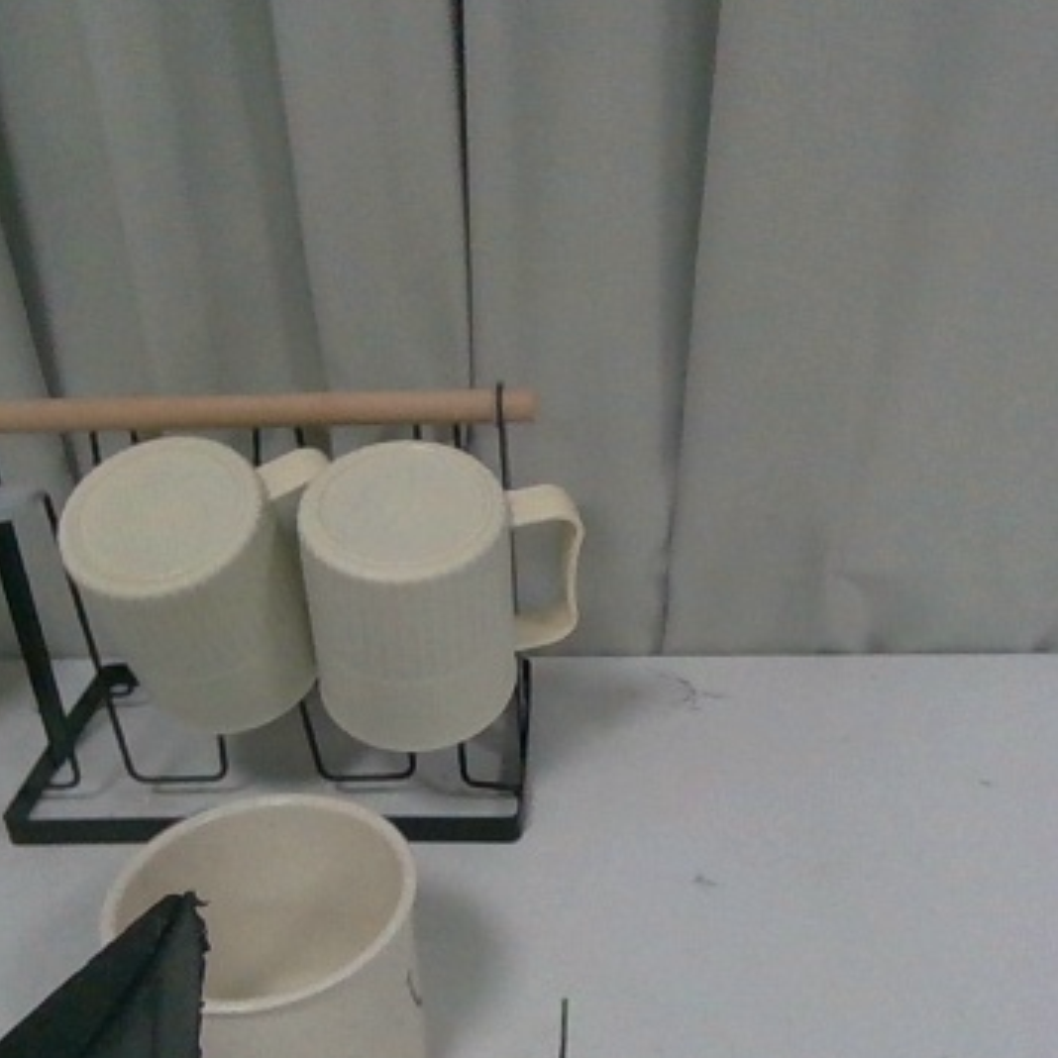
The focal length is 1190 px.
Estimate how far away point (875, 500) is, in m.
0.56
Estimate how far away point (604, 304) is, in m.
0.51
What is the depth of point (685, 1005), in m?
0.43
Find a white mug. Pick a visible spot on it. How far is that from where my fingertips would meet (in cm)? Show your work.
Where the fingertips would meet: at (634, 901), depth ≈ 10.0 cm
White mug: at (405, 524), depth ≈ 41.8 cm
Ahead = object depth - fingertip depth = 41.8 - 10.0 = 31.8 cm
Right of the fingertips ≈ -5.6 cm
Down from the fingertips ≈ -6.2 cm
Total distance = √(ahead² + right² + down²) = √(31.8² + (-5.6)² + (-6.2)²) = 32.9 cm
